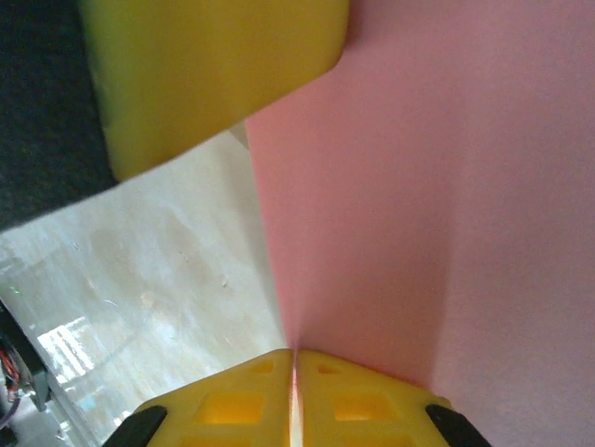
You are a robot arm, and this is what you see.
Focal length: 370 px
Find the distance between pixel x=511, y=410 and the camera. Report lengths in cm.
6.2 cm
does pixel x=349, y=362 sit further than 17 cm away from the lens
no
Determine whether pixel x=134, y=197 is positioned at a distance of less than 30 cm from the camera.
yes
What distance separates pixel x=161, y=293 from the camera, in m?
0.129 m
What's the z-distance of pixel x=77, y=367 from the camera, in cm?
23.6 cm
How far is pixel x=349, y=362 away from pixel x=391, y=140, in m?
0.048 m
